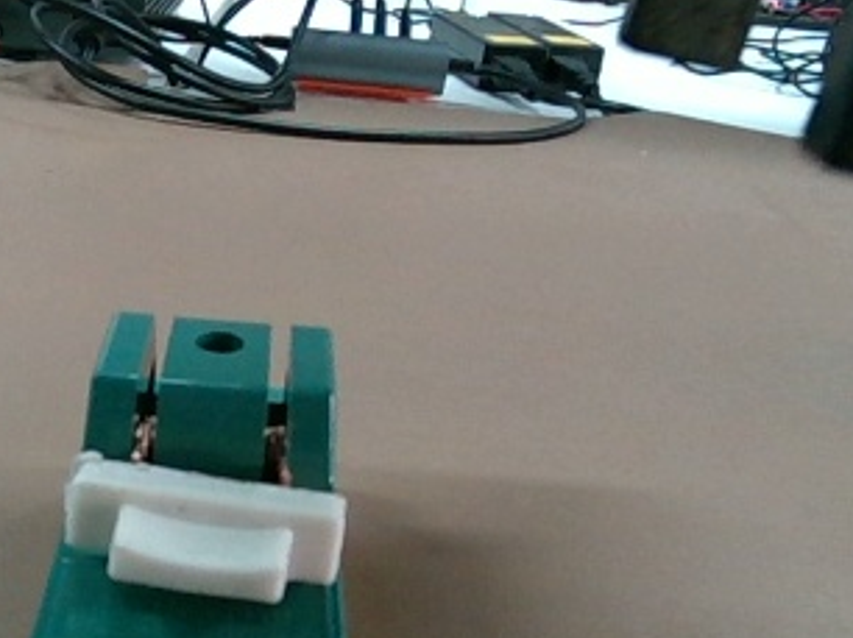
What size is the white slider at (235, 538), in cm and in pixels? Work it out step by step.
True size: about 3.7 cm
Endpoints: (66, 510), (338, 556)
Size in pixels = sqrt((338 - 66)^2 + (556 - 510)^2) = 276 px
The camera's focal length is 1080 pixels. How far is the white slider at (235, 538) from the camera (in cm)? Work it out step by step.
Depth = focal length * true size / size in pixels = 1080 * 3.7 / 276 = 14.5 cm
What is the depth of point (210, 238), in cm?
37.4
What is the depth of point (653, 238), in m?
0.415
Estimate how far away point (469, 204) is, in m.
0.437
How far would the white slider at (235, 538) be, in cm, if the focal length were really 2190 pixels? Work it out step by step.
Depth = focal length * true size / size in pixels = 2190 * 3.7 / 276 = 29.4 cm
